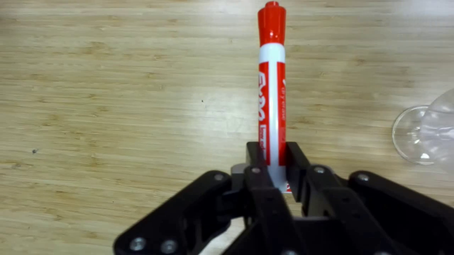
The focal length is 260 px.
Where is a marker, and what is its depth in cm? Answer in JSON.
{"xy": [271, 14], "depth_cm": 16.2}
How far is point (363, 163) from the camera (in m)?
0.296
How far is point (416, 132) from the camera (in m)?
0.288
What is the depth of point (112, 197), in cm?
33.5
